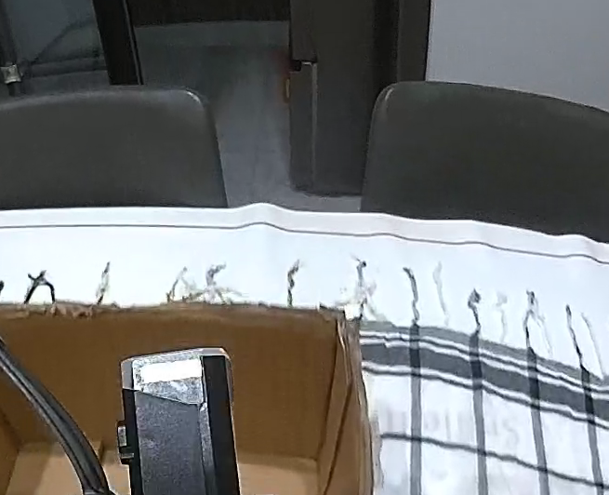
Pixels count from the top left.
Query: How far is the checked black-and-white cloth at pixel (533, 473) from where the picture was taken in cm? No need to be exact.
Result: around 38 centimetres
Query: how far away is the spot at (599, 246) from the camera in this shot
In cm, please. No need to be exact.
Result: around 60 centimetres
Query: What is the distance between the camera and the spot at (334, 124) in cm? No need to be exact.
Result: around 172 centimetres
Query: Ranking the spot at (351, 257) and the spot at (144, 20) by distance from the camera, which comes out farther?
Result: the spot at (144, 20)
